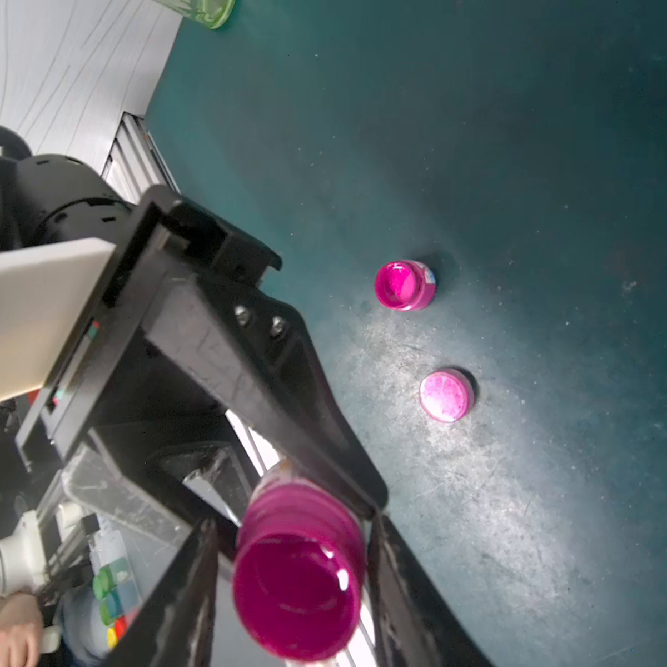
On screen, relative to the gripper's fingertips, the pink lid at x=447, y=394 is higher.
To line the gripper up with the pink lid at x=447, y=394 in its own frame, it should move 109 mm right and 66 mm down.
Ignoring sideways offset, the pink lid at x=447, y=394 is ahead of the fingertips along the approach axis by 148 mm.
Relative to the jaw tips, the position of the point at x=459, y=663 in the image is lower.
